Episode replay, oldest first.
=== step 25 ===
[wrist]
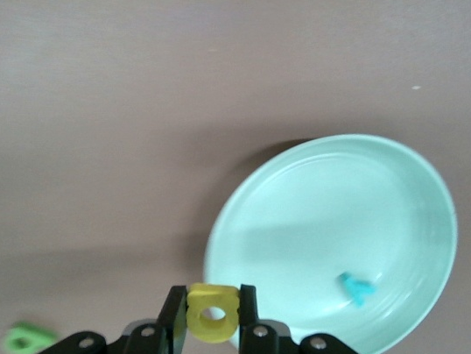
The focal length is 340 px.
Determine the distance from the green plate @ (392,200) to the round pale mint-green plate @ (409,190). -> About 1.4 cm.
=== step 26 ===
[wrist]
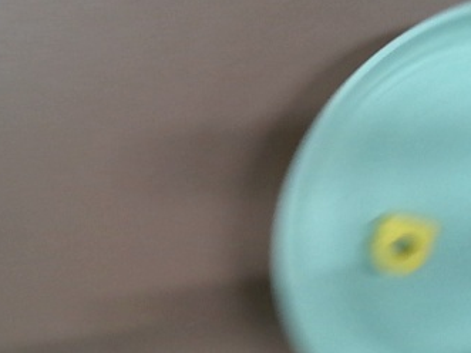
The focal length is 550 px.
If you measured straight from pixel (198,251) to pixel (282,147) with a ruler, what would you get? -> About 6.1 cm.
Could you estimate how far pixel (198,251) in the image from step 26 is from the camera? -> About 25.2 cm.
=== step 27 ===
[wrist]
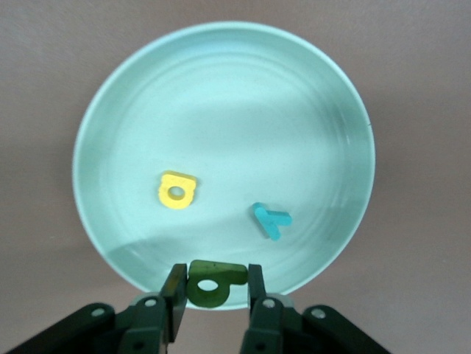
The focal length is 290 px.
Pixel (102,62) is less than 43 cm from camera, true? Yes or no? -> Yes.
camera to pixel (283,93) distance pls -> About 19.1 cm.
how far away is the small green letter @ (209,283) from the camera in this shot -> About 15.7 cm.
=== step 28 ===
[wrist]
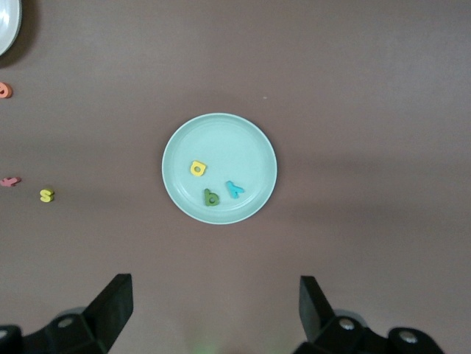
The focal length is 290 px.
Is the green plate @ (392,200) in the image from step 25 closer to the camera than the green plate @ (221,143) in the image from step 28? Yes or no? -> Yes.
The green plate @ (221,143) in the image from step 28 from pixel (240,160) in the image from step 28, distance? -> About 4.4 cm.
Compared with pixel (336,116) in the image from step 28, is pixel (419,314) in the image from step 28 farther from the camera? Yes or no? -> Yes.
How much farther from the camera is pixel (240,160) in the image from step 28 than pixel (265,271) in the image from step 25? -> 23.6 cm.
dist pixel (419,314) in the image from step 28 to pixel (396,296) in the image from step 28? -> About 6.8 cm.
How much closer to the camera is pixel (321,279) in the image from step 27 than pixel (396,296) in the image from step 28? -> 32.6 cm.
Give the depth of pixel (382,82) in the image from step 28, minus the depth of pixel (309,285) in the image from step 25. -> 18.6 cm.
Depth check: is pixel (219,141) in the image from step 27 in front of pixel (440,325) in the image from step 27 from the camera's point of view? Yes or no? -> Yes.
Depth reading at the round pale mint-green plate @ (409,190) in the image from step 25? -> About 26.2 cm.
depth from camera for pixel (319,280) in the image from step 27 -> About 25.8 cm.
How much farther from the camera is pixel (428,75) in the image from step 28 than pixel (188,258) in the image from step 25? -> 19.6 cm.
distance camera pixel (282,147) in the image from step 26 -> About 24.6 cm.
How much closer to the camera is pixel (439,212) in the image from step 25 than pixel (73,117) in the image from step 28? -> 23.6 cm.
